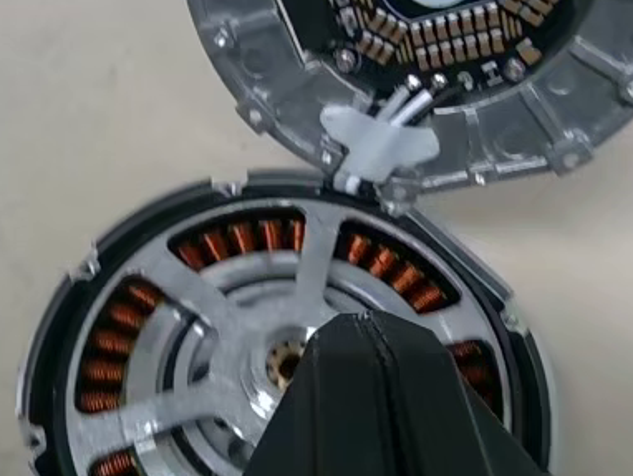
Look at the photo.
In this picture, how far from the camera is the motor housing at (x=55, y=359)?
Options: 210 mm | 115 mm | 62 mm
115 mm
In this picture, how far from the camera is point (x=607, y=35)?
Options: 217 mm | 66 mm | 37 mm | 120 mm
120 mm
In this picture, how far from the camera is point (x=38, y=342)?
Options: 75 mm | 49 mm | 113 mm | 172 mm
113 mm
